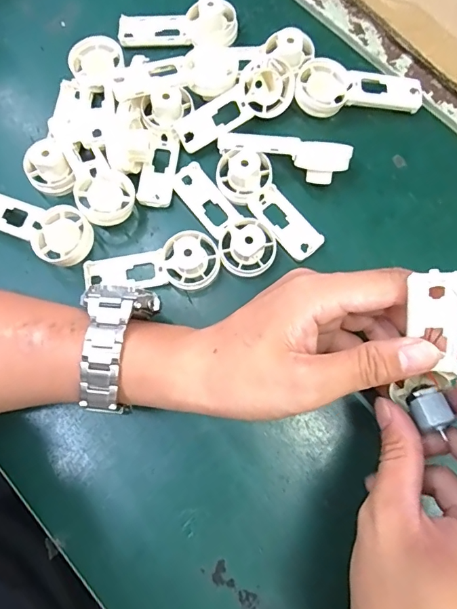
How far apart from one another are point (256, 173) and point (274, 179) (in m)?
0.017

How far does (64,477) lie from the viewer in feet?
0.939

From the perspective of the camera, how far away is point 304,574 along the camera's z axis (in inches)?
10.65

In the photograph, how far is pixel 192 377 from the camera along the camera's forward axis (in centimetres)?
24.0

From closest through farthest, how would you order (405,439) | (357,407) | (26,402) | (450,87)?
1. (405,439)
2. (26,402)
3. (357,407)
4. (450,87)

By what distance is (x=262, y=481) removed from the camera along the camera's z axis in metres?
0.284

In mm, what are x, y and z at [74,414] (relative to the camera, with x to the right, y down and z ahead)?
(-103, 74, 299)

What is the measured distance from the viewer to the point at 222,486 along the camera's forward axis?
284 millimetres

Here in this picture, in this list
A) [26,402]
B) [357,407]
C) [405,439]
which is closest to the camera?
[405,439]

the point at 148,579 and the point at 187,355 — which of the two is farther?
the point at 148,579

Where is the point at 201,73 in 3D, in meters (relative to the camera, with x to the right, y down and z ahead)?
(-0.020, -0.170, 0.330)

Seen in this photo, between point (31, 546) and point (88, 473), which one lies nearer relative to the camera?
point (88, 473)

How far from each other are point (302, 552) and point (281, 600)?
0.098ft

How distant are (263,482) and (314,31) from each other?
354 mm

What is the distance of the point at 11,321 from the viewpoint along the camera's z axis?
25.2 centimetres

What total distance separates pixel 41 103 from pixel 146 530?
0.320 metres

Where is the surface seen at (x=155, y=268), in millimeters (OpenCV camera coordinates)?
(-52, -25, 317)

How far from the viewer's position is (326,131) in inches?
13.51

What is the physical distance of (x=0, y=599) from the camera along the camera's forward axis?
30.9 cm

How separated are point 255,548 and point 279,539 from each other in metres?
0.015

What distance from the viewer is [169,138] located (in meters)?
0.333

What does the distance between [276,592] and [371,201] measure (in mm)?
266

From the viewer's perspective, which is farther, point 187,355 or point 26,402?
point 26,402
